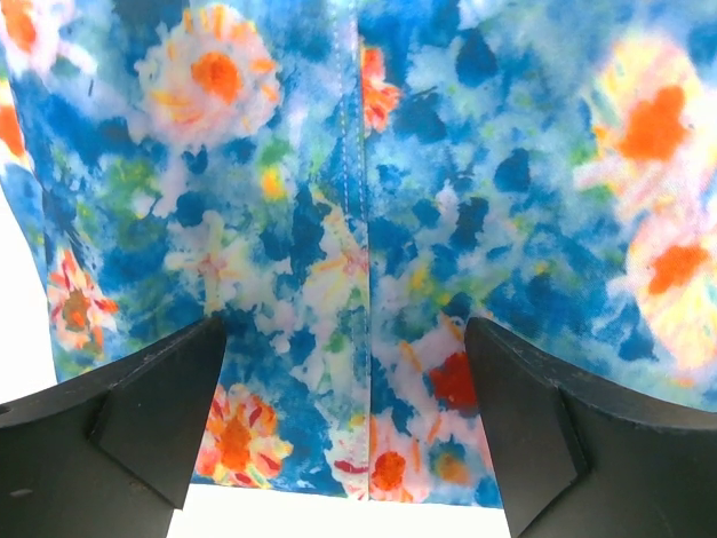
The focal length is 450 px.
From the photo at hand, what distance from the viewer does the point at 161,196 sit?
144 millimetres

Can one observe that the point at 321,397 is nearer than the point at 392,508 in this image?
Yes

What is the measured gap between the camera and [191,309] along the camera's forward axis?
15.3cm

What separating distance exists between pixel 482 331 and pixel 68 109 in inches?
5.61

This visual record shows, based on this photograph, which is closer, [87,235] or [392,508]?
[87,235]

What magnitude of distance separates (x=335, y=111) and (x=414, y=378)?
89 mm

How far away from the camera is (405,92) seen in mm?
132

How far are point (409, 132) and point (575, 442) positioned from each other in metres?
0.094

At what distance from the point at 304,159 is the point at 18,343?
0.568 feet

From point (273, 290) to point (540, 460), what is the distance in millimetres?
93

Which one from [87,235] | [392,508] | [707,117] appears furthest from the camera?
[392,508]

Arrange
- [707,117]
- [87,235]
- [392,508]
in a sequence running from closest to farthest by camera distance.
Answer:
[707,117] < [87,235] < [392,508]

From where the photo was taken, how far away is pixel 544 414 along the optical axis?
3.50 inches

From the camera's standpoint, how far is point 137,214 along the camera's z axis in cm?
14.4

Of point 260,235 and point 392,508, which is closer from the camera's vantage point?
point 260,235

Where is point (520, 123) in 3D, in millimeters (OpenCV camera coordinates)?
(48, -43, 131)

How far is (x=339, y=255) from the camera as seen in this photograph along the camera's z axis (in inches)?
5.64

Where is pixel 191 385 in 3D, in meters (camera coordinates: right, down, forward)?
(-0.046, 0.032, 0.123)

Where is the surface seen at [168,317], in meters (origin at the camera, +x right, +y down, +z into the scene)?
(-0.065, 0.017, 0.153)

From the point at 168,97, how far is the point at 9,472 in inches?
4.38

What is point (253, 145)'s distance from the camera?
140 millimetres

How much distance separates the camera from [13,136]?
144mm

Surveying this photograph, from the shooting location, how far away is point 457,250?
5.52 inches
